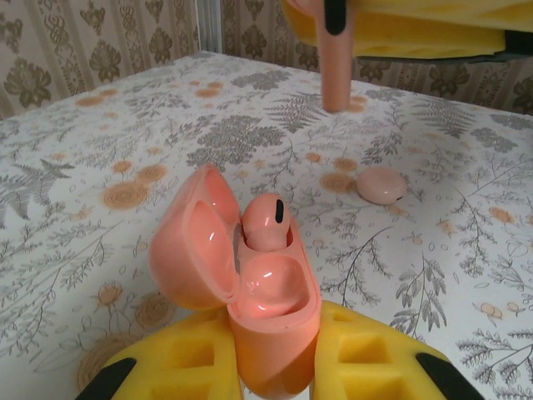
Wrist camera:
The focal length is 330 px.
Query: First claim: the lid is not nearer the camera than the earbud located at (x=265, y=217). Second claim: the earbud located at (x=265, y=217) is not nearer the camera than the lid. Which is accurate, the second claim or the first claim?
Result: the second claim
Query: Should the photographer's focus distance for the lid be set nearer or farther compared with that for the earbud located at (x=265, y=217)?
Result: nearer
